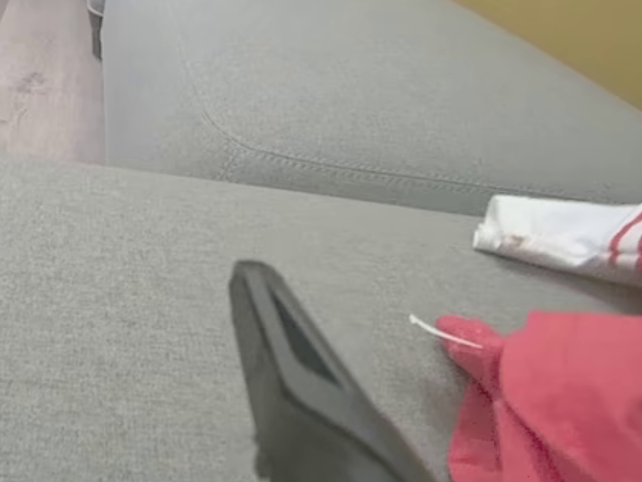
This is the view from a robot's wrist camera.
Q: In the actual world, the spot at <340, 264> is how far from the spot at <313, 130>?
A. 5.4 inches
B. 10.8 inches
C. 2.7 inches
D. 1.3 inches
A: B
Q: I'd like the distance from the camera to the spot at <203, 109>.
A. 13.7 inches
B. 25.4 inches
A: B
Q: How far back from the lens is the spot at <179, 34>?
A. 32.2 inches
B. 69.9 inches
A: A
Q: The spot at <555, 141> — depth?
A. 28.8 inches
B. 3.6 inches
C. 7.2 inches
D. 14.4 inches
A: A
